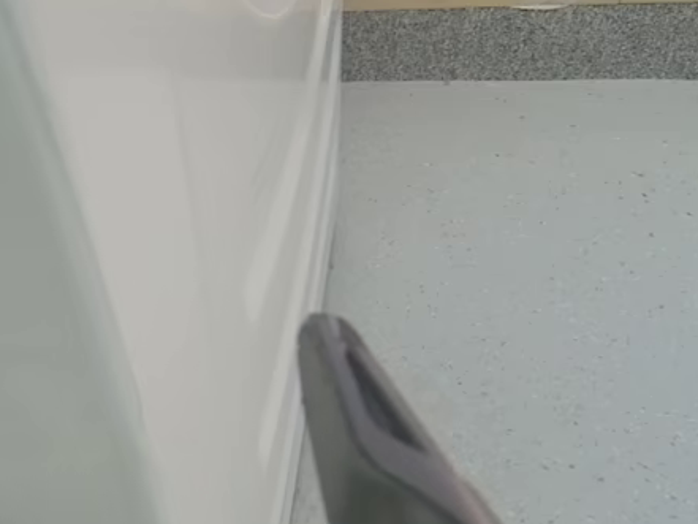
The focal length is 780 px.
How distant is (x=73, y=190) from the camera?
3.96 inches

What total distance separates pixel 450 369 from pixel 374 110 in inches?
10.98

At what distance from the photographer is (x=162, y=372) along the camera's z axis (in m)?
0.149

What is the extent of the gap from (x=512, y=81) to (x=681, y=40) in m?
0.133

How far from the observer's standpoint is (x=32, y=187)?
9.7 cm

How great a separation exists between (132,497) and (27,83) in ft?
0.328

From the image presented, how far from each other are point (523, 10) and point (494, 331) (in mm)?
294

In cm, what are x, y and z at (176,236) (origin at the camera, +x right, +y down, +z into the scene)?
(-3.4, -0.5, 15.2)

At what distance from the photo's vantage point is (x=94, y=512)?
16.5 cm

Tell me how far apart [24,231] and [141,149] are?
30 mm

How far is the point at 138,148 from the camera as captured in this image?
12.5 cm

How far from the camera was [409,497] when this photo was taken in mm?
83

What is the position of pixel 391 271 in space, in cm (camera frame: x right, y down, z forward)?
(2.9, 0.7, 60.8)

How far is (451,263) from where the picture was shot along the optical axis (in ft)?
2.008

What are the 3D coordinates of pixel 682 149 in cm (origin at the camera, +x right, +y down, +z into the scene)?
(25.7, -9.0, 69.7)

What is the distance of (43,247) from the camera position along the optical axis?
10.6 centimetres

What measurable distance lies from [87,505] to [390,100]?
0.618 m

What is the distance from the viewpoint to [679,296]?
59.7 centimetres
